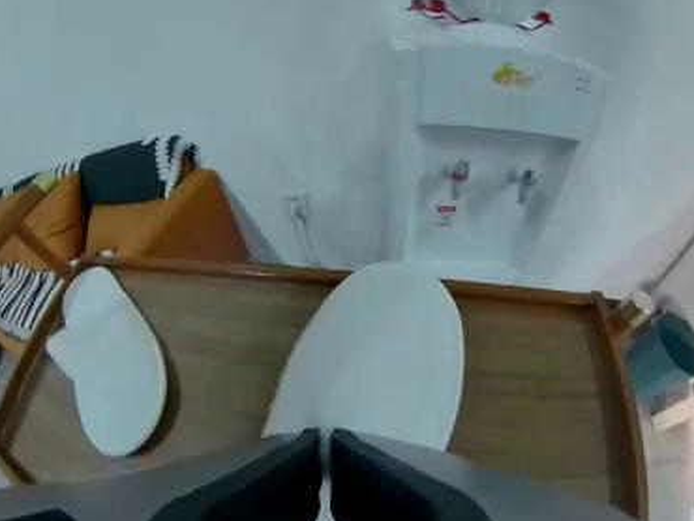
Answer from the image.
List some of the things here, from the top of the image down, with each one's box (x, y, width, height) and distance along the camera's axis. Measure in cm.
white water dispenser: [385, 28, 221, 257]; 34.9 cm
metal faucet: [506, 167, 30, 39]; 35.4 cm

